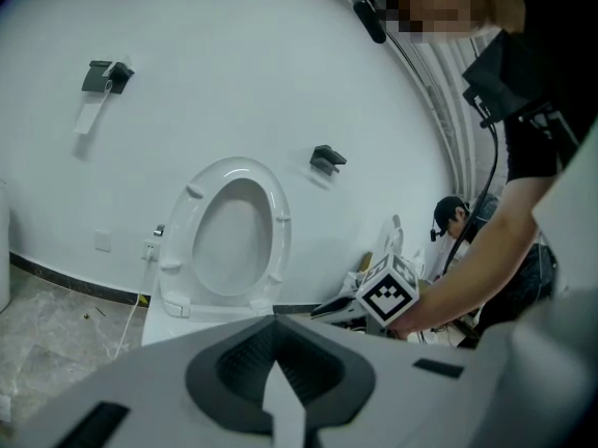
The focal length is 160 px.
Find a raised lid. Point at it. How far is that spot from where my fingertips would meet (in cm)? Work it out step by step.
Where the fingertips would meet: at (288, 311), depth ≈ 11.0 cm
Raised lid: at (235, 233), depth ≈ 45.5 cm
Ahead = object depth - fingertip depth = 45.5 - 11.0 = 34.5 cm
Right of the fingertips ≈ -13.5 cm
Down from the fingertips ≈ -7.0 cm
Distance = sqrt(ahead^2 + right^2 + down^2) = sqrt(34.5^2 + (-13.5)^2 + (-7.0)^2) = 37.7 cm
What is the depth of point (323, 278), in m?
1.159
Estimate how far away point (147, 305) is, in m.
0.677
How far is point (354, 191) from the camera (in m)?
1.004
